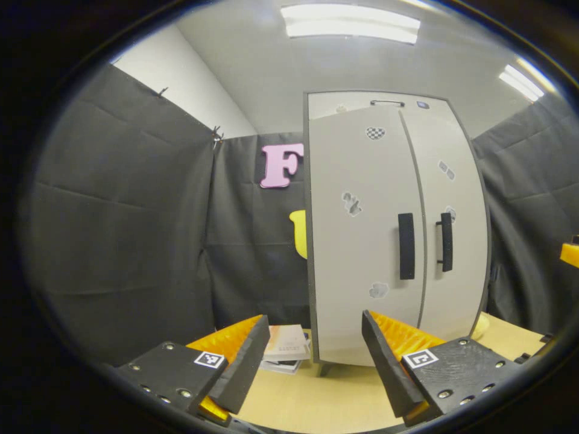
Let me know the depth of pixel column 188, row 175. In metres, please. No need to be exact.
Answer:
About 1.06 m
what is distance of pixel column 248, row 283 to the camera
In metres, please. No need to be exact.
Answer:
About 1.08 m
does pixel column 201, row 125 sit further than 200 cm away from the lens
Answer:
No
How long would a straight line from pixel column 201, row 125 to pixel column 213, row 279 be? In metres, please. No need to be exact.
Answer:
About 1.21 m
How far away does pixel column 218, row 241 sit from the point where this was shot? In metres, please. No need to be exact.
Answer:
About 1.13 m
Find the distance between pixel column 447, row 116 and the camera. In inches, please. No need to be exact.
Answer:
About 16 in
